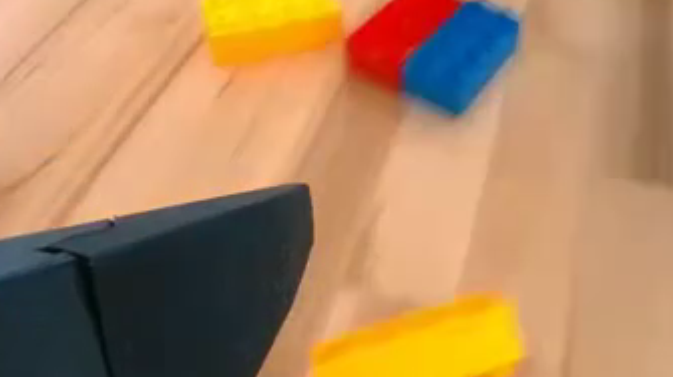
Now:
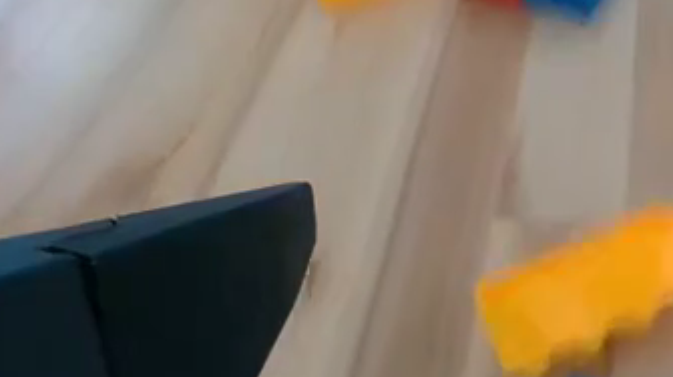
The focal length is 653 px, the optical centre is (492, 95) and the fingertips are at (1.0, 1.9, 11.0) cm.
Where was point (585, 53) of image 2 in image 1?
[447, 149]
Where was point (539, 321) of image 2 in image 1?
out of view
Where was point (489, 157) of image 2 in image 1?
[344, 231]
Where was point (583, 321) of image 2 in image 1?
out of view
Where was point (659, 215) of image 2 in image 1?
[484, 302]
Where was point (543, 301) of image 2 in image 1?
[371, 367]
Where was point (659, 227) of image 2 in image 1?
[482, 313]
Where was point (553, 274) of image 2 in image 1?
[383, 344]
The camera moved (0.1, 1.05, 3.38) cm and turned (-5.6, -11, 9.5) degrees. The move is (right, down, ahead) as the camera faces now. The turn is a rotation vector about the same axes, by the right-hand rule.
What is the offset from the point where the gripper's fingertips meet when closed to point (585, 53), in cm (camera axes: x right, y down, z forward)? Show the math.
Match in image 1: (447, 149)
Lens distortion: small
Without the rotation = (447, 149) rotated by (5.6, 11, -9.5) degrees = (577, 82)
Disparity in y = 82 - 53 = 29 px
Pixels from centre = 82 - 95 = -13 px
Depth = (focal length * move down - pixels from centre * move ahead) / disparity = (653 * 1.05 - (-13) * 3.38) / 29 = (685.65 - (-43.94)) / 29 = 729.59 / 29 = 25.2 cm
Right of the camera = (x - centre x) * depth / focal length = (585 - 492) * 25.2 / 653 = 3.6 cm
Down from the camera = (y - centre y) * depth / focal length = (53 - 95) * 25.2 / 653 = -1.6 cm
From the fingertips = (right, down, depth) - fingertips = (3.6, -1.6, 25.2) - (1.0, 1.9, 11.0) = (2.6, -3.5, 14.2) cm
Between the fingers? no
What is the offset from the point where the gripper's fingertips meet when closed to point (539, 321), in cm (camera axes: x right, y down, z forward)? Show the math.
Match in image 1: out of view, so can't triangulate
Depth by eye: about 17.6 cm
Right of the camera = (x - centre x) * depth / focal length = (539 - 492) * 17.6 / 653 = 1.3 cm
Down from the camera = (y - centre y) * depth / focal length = (321 - 95) * 17.6 / 653 = 6.1 cm
From the fingertips = (right, down, depth) - fingertips = (1.3, 6.1, 17.6) - (1.0, 1.9, 11.0) = (0.3, 4.2, 6.6) cm
Between the fingers? no
